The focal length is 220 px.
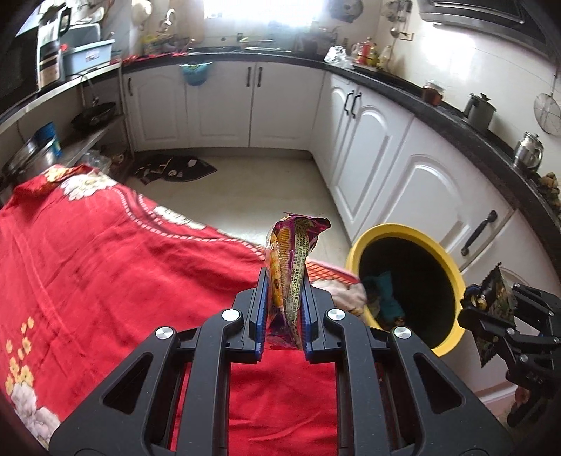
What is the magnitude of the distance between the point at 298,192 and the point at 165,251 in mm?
1092

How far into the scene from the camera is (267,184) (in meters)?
1.284

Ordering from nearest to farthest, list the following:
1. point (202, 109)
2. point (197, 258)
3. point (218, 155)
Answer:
1. point (197, 258)
2. point (202, 109)
3. point (218, 155)

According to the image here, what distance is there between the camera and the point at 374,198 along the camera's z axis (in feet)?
2.377

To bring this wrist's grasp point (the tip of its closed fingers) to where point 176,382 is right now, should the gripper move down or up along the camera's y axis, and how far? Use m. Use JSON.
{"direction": "down", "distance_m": 0.022}

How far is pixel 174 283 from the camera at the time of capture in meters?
0.200

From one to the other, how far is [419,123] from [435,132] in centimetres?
7.2

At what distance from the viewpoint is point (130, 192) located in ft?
0.958

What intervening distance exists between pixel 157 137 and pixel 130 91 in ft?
1.296

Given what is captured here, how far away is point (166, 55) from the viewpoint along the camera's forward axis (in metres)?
0.821

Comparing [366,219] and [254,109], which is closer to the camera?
[366,219]

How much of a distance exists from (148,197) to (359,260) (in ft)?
3.879

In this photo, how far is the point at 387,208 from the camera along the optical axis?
64.7cm

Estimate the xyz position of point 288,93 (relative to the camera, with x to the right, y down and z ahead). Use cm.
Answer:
(4.6, -78.1, 113.4)

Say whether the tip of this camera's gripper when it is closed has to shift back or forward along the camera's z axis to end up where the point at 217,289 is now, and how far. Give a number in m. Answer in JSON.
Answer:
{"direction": "forward", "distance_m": 0.077}

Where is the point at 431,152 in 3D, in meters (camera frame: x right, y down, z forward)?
(0.389, -0.183, 0.437)

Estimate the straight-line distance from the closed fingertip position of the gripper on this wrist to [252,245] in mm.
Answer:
137

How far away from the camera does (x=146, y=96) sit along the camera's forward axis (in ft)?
3.197

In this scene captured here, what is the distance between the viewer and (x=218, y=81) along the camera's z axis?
1019 mm

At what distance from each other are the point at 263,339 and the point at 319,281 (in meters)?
0.156

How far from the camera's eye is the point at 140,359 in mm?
51

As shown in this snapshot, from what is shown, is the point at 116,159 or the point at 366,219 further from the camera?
the point at 116,159

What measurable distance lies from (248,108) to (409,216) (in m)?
1.090

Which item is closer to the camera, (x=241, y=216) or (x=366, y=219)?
(x=366, y=219)

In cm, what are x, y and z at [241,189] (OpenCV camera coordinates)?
(-22.3, -19.2, 122.2)

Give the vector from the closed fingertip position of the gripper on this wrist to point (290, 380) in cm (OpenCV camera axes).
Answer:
(0.9, 9.9, 1.8)

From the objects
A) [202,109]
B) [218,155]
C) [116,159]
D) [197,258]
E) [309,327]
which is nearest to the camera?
[309,327]
